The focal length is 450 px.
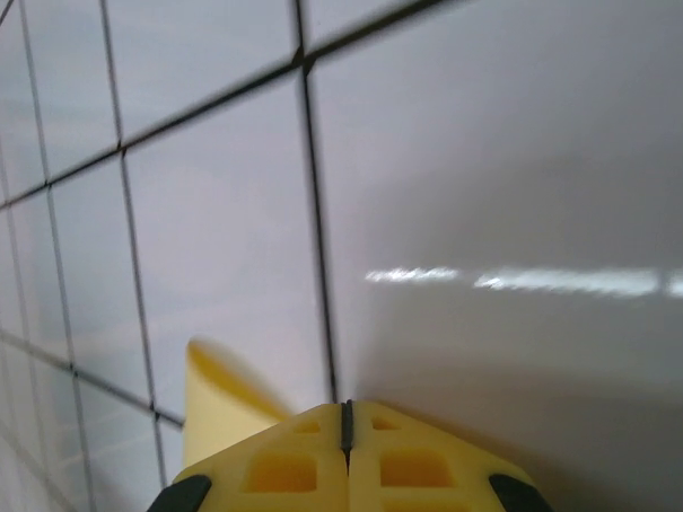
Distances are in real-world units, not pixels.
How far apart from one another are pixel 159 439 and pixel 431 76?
163 mm

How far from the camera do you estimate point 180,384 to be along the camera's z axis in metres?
0.153

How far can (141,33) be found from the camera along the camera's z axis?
0.145 metres

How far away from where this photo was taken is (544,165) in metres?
0.066

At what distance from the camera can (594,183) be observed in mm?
62

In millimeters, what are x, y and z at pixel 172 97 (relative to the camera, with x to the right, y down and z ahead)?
(-52, -48, 136)

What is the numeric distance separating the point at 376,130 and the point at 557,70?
0.108 ft

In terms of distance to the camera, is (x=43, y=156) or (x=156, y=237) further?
(x=43, y=156)

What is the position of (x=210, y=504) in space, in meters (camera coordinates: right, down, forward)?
(-0.017, 0.032, 0.057)

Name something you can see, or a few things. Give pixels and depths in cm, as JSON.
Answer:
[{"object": "plane", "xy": [220, 384], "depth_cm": 13.0}]

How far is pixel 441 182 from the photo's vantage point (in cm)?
7.8

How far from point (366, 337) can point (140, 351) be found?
0.388 ft

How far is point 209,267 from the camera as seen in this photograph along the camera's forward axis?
0.432ft

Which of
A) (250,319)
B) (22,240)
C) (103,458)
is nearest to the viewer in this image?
(250,319)

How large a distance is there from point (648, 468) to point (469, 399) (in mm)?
27

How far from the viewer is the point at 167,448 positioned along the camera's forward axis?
6.55 inches

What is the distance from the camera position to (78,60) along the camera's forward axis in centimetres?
18.4

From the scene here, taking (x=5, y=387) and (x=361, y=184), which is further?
(x=5, y=387)
